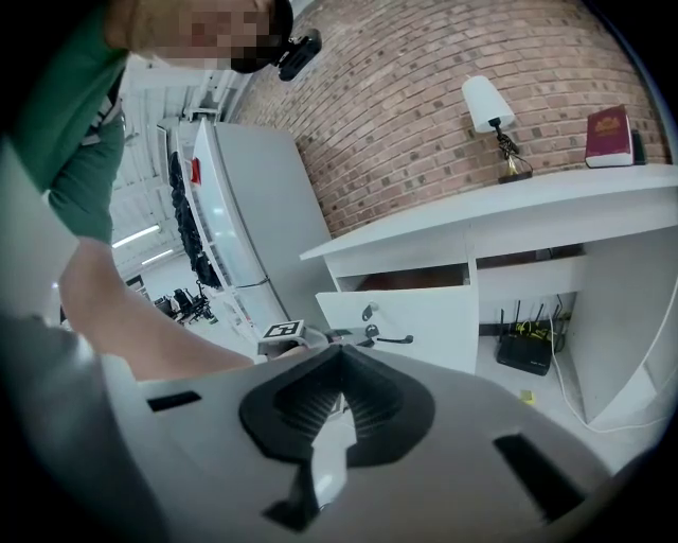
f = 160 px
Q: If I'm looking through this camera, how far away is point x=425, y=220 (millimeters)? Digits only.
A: 181
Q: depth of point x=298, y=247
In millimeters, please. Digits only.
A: 806
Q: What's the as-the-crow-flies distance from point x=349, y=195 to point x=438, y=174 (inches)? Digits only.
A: 19.1
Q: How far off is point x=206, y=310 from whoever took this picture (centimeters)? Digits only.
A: 314.8
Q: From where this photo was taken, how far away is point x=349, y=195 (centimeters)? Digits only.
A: 88.3
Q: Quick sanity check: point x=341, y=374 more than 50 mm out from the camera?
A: yes
